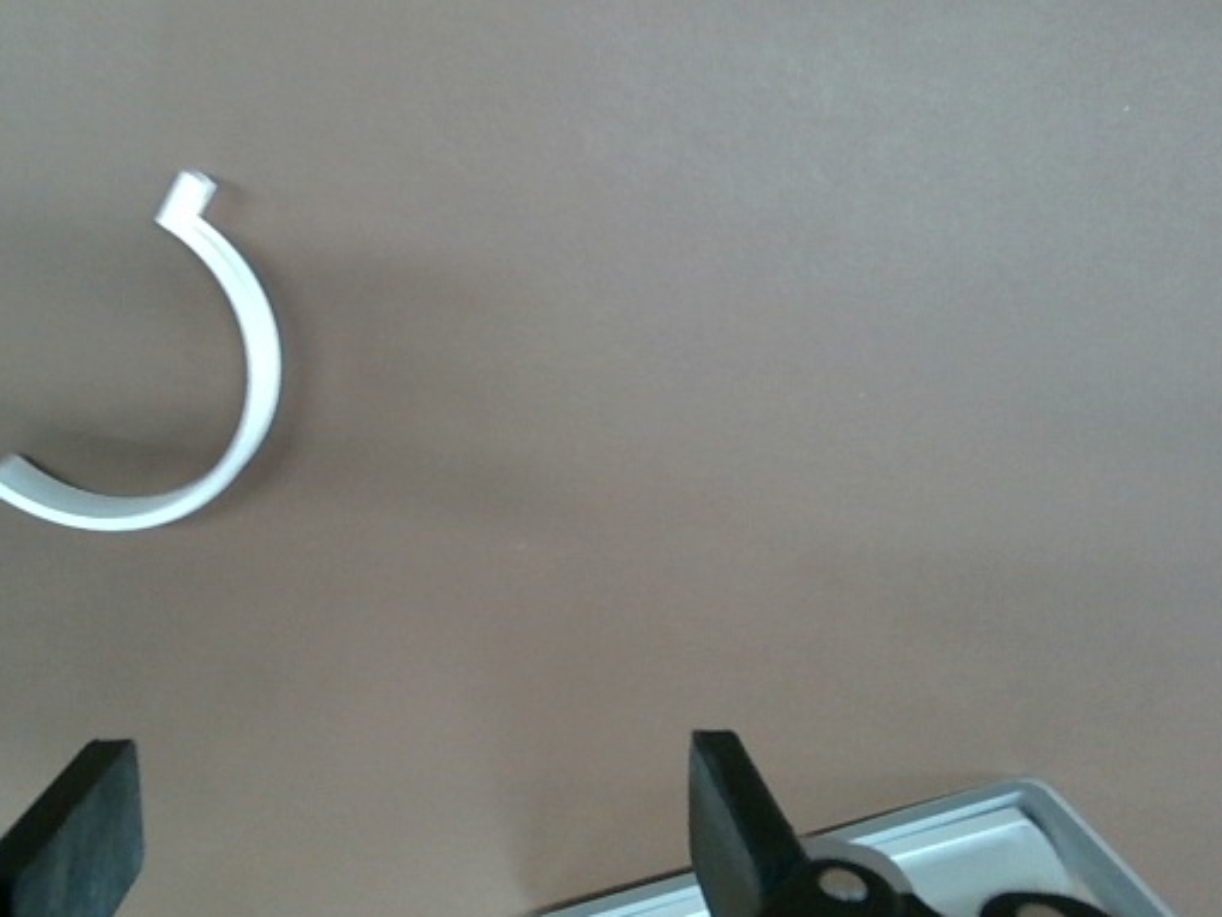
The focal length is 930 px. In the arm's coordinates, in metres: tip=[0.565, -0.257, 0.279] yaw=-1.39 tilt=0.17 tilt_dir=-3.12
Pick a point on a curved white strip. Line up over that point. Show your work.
Curved white strip: at (15, 478)
Where the gripper would land: (471, 385)
Error right in the picture ~ -0.216 m
Error up in the picture ~ -0.039 m
Picture right, in the arm's axes = (cos(yaw), sin(yaw)) = (cos(-1.39), sin(-1.39)) = (0.180, -0.984)
Picture up, in the arm's axes = (-sin(yaw), cos(yaw)) = (0.984, 0.180)
Move = error right * picture right + error up * picture up = -0.216 * (0.180, -0.984) + (-0.039) * (0.984, 0.180) = (-0.077, 0.206) m
Goal = tip + move = (0.565, -0.257) + (-0.077, 0.206) = (0.488, -0.051) m
Length of the move = sqrt((-0.077)**2 + 0.206**2) = 0.220 m
Lined up before the move (within 0.02 m)? 0.220 >= 0.02, so no
